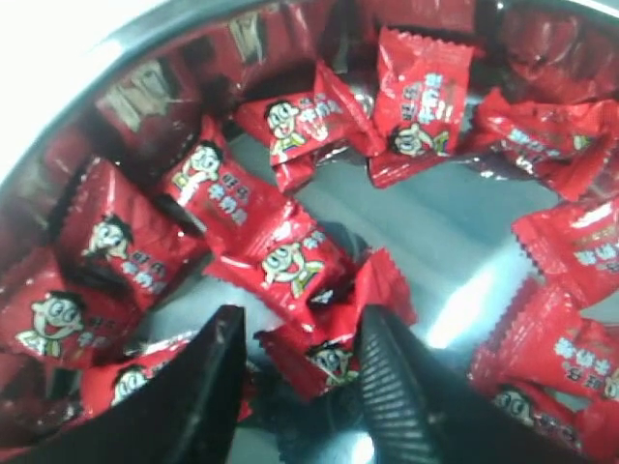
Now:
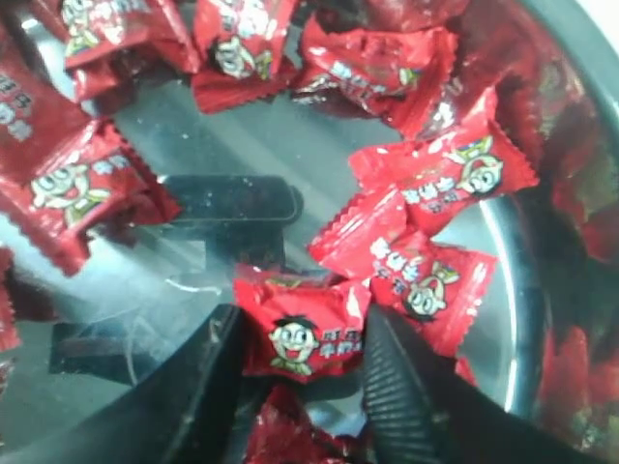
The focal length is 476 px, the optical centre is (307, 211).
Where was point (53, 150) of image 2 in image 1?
[260, 228]
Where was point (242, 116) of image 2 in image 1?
[411, 186]
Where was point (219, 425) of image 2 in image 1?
on the gripper
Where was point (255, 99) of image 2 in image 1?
[422, 170]
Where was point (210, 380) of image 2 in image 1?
on the gripper
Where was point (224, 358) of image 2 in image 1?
on the gripper
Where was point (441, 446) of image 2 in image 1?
on the gripper
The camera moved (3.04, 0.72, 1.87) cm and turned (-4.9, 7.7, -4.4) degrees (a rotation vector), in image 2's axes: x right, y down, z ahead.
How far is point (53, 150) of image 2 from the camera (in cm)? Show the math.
In image 1: (260, 228)
Lens distortion: small
With the camera's turn undone = (260, 228) rotated by (4.9, -7.7, 4.4) degrees = (194, 181)
Disparity in x = 194 - 53 = 141 px
Pixels from centre = 194 - 307 = -113 px
Depth = (focal length · move right - pixels from centre · move ahead) / disparity = (476 · 3.04 - (-113) · 1.87) / 141 = (1447.04 - (-211.31)) / 141 = 1658.35 / 141 = 11.8 cm
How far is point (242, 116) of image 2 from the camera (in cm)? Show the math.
In image 1: (411, 186)
Lens distortion: small
With the camera's turn undone = (411, 186) rotated by (4.9, -7.7, 4.4) degrees = (349, 151)
Disparity in x = 349 - 242 = 107 px
Pixels from centre = 349 - 307 = 42 px
Depth = (focal length · move right - pixels from centre · move ahead) / disparity = (476 · 3.04 - 42 · 1.87) / 107 = (1447.04 - 78.54) / 107 = 1368.5 / 107 = 12.8 cm
